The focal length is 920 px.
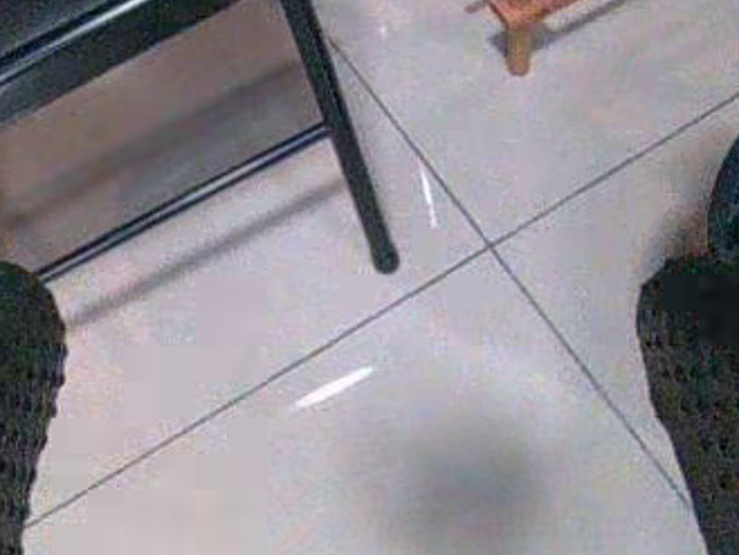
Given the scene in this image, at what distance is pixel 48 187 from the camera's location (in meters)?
0.891

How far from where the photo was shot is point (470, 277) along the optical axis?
0.801 metres

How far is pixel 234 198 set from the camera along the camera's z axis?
2.822ft

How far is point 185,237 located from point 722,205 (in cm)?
48.9

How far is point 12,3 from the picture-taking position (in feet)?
1.680

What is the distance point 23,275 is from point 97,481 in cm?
73.9

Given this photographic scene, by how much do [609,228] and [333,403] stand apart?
0.908 feet

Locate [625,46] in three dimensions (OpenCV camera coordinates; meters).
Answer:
(0.230, -0.211, 0.859)

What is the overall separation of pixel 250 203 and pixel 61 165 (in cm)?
20.8

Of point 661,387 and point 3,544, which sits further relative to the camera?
point 661,387

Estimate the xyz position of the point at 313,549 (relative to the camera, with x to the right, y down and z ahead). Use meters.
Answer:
(-0.047, 0.216, 0.735)

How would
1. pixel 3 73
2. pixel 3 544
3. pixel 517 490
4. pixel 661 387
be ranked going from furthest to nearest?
pixel 517 490 > pixel 3 73 > pixel 661 387 > pixel 3 544

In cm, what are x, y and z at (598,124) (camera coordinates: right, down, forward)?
(20.0, -13.5, 83.6)

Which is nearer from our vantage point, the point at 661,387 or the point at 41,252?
the point at 661,387

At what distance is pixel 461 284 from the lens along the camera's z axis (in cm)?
79.9

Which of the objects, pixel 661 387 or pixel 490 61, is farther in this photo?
pixel 490 61

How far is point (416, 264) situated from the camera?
812 millimetres

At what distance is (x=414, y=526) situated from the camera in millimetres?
731

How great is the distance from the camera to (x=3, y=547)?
3.17 inches

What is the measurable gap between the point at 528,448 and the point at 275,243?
0.284 meters

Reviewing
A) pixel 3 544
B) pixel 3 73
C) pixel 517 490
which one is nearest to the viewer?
pixel 3 544

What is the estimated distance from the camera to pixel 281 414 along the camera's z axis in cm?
77.9

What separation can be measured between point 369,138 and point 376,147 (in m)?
0.012
